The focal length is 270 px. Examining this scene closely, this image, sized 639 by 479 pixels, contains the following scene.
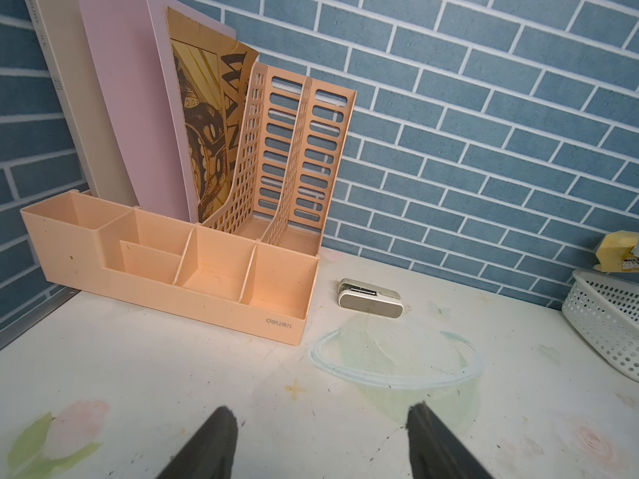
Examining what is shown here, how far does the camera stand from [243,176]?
0.504 m

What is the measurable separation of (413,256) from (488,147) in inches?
9.57

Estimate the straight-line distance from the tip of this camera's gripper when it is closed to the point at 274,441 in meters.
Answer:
0.199

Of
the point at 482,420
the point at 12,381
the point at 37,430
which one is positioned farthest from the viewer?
the point at 482,420

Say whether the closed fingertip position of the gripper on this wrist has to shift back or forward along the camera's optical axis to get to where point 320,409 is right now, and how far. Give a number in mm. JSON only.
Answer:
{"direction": "forward", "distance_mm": 187}

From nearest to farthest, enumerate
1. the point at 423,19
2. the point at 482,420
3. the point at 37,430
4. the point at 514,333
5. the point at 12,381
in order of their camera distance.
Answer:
the point at 37,430 < the point at 12,381 < the point at 482,420 < the point at 423,19 < the point at 514,333

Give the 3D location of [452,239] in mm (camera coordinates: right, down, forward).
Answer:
(290, 2, 585)

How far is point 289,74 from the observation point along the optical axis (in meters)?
0.491

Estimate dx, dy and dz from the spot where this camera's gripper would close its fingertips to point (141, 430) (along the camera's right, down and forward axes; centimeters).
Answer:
(-15.8, 10.2, 13.6)

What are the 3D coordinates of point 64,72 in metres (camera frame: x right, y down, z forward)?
(-0.278, -0.170, 0.305)

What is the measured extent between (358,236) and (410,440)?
527mm

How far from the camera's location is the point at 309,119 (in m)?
0.518

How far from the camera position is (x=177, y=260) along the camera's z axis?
341mm

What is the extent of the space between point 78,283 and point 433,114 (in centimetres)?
59.1

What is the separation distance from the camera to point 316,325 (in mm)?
381

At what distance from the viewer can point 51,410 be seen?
22.8 cm

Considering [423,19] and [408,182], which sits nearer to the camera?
[423,19]

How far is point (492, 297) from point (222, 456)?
64.3 cm

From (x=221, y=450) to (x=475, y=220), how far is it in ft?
2.008

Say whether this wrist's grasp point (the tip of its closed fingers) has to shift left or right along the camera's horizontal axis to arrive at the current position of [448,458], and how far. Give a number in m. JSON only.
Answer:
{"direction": "right", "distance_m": 0.032}

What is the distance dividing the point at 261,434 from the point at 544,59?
63.8 centimetres

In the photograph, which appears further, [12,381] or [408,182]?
[408,182]

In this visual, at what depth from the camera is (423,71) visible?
0.468 metres

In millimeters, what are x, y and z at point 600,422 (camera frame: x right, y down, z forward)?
(387, 235, 353)

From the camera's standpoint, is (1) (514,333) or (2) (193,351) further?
(1) (514,333)

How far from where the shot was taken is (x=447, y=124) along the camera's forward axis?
49.6cm

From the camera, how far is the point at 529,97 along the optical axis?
467 mm
